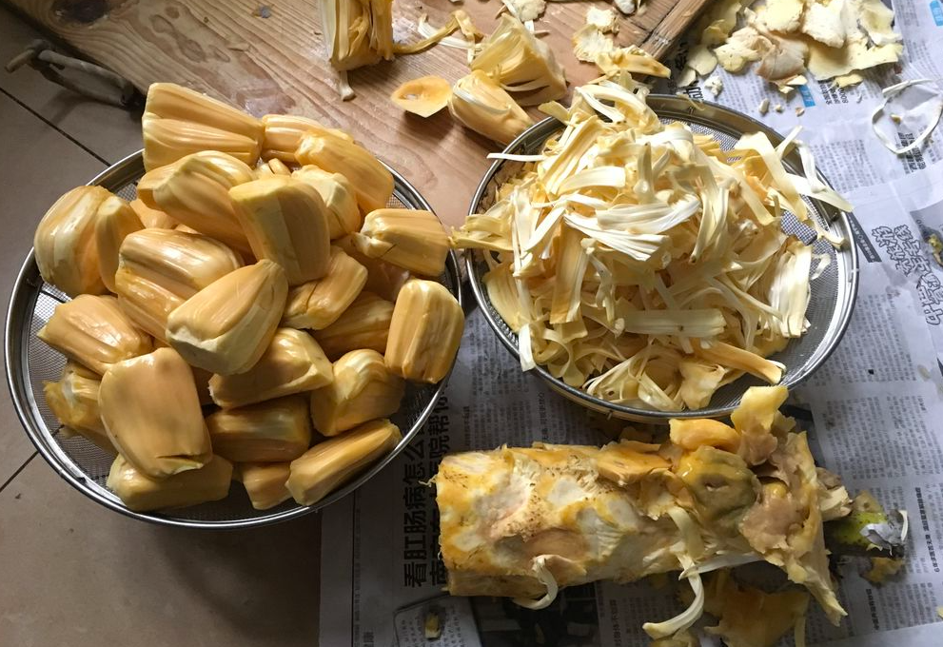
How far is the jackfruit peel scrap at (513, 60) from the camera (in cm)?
73.3
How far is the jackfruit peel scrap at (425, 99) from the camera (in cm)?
75.3
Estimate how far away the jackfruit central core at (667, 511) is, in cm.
56.6
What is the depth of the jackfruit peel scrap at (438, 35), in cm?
77.5
